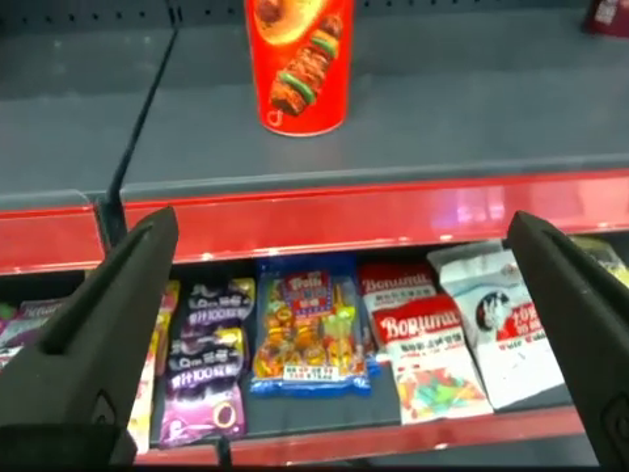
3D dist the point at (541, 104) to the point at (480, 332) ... 38 cm
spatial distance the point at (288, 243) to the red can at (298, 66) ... 11 cm
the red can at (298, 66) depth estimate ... 27 cm
